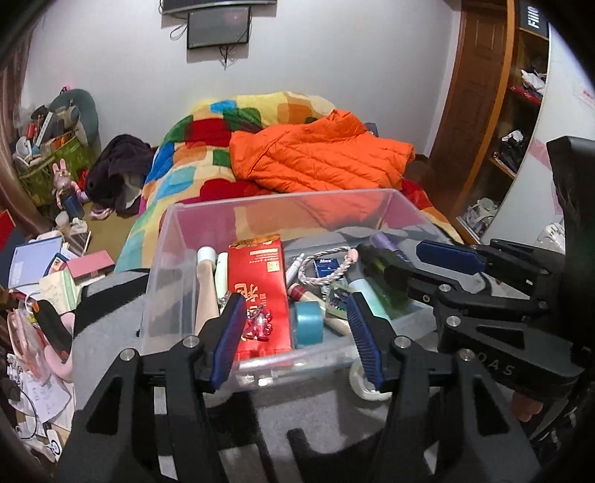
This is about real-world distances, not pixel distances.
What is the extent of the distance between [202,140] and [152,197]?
24.3 cm

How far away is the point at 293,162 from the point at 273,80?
1.261m

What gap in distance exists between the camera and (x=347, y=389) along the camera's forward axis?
15.0 centimetres

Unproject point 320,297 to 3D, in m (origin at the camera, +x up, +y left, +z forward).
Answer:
(-0.055, -0.022, 0.213)

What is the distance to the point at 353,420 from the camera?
12.9 cm

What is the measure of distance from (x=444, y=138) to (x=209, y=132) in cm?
225.9

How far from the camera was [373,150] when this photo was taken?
21.05 inches

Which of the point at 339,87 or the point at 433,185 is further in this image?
the point at 433,185

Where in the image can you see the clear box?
[178,260]

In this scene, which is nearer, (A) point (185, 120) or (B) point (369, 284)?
(B) point (369, 284)

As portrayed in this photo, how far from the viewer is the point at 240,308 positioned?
104 millimetres

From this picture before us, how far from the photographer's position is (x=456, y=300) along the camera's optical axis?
9.0 cm

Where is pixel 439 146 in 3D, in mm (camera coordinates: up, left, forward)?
(988, -1496, 1920)

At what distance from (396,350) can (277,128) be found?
0.621 meters

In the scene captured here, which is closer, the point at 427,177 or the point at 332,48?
the point at 332,48

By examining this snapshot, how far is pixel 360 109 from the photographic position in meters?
1.662

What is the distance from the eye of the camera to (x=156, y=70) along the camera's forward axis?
3.229ft

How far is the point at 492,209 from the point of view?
1.185 m
